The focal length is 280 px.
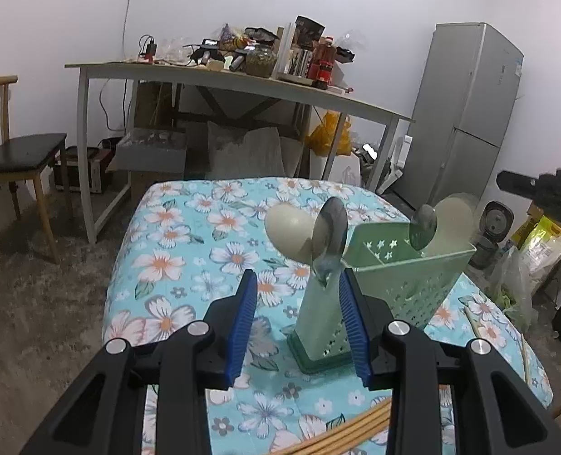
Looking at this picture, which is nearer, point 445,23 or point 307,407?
point 307,407

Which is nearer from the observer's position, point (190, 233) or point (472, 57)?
point (190, 233)

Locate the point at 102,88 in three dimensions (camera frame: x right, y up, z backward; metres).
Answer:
(-1.319, 0.973, -1.537)

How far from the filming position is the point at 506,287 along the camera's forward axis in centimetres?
104.1

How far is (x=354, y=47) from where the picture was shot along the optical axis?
5.233 feet

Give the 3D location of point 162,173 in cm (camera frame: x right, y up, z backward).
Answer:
(-47.0, 20.8, -102.2)

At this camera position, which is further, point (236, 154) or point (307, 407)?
point (236, 154)

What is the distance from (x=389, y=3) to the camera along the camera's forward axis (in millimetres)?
1589

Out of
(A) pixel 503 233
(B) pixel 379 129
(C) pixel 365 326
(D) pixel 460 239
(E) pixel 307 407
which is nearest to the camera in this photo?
(C) pixel 365 326

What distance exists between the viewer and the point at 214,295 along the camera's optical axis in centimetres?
31.6

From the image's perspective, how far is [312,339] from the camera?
242 mm

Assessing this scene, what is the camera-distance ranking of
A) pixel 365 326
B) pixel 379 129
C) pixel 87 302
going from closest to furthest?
pixel 365 326
pixel 87 302
pixel 379 129

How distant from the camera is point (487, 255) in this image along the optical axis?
1.419m

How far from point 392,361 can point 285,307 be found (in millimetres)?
263

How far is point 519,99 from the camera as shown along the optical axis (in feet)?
4.931

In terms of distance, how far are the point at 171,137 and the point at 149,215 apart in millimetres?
840

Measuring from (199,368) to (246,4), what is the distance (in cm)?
223.4

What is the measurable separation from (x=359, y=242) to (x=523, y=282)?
4.355 feet

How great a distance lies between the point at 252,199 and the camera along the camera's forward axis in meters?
0.532

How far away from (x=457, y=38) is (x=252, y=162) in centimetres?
186.1

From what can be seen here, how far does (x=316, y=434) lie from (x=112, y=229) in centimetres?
123.4

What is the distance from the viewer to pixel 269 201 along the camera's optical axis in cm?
53.9

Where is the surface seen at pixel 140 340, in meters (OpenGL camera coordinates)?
(-0.138, -0.112, -0.234)
